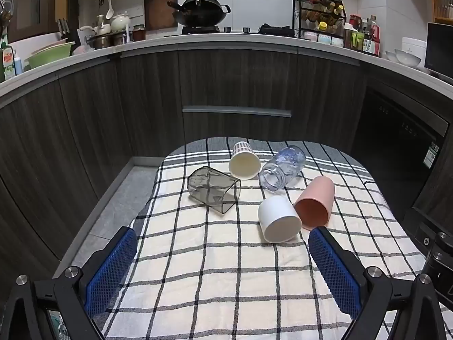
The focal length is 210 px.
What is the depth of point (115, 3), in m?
1.15
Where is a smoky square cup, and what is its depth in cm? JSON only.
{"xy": [213, 189], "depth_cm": 39.9}
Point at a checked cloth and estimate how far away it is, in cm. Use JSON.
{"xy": [225, 278], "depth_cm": 29.5}
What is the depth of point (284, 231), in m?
0.34
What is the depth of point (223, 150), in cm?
62.1
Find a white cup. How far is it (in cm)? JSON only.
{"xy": [278, 219], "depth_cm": 31.8}
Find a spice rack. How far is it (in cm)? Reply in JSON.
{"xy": [320, 16], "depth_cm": 103.3}
